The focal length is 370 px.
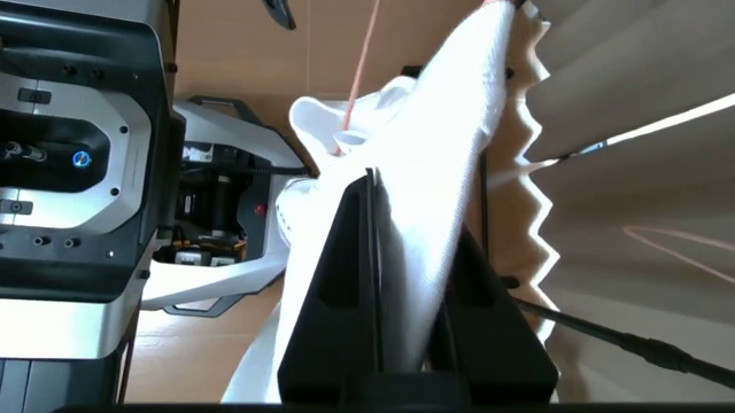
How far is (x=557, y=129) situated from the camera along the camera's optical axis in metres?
1.197

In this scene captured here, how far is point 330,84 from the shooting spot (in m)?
1.243

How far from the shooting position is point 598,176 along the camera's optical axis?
1.041m

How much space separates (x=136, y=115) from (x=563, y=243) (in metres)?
1.261

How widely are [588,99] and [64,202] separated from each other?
118.8 centimetres

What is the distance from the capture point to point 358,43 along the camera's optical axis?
1.277 m

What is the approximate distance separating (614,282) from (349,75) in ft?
3.335

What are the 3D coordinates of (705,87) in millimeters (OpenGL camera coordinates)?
(633, 220, -681)

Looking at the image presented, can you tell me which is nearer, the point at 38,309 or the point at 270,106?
the point at 38,309

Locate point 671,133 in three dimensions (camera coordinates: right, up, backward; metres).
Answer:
(0.653, 0.155, -0.781)

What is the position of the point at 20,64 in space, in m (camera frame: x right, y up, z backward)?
(-0.333, 0.137, -0.355)

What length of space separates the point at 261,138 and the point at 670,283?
1.043 meters

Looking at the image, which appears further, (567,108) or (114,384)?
(567,108)

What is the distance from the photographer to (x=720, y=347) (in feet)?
2.309

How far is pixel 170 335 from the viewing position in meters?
1.137

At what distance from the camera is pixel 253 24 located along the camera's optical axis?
1215mm

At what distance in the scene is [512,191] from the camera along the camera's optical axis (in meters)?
1.255

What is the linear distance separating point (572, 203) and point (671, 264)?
1.293ft

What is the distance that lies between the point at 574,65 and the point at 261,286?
1071 millimetres

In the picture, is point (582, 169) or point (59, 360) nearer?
point (59, 360)

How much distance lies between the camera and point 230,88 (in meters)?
1.189
